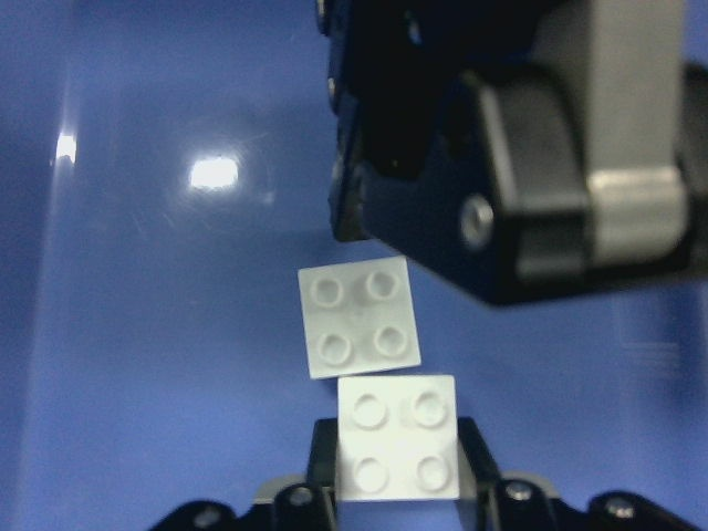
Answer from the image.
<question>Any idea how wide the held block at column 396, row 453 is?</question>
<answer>Approximately 3.2 cm.</answer>
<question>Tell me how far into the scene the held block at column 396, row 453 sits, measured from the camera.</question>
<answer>Somewhere near 13.7 cm.</answer>
